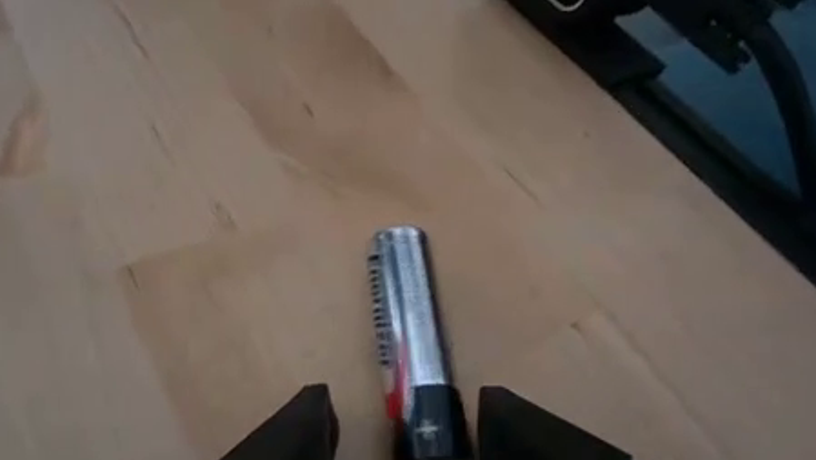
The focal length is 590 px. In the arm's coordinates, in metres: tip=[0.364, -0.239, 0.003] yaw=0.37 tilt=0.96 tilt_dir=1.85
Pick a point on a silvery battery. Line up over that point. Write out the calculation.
Silvery battery: pixel (409, 355)
Spot straight below the gripper: (392, 416)
Offset right in the image ≈ 0.002 m
Offset up in the image ≈ 0.009 m
Image right, in the arm's axes = (cos(yaw), sin(yaw)) = (cos(0.37), sin(0.37)) = (0.932, 0.362)
Image up, in the arm's axes = (-sin(yaw), cos(yaw)) = (-0.362, 0.932)
Move = offset right × image right + offset up × image up = 0.002 × (0.932, 0.362) + 0.009 × (-0.362, 0.932) = (-0.001, 0.009) m
Target = tip + move = (0.364, -0.239) + (-0.001, 0.009) = (0.363, -0.230) m
Distance to move = √((-0.001)² + 0.009²) = 0.009 m
Lined up already (within 0.02 m)? 0.009 < 0.02, so yes
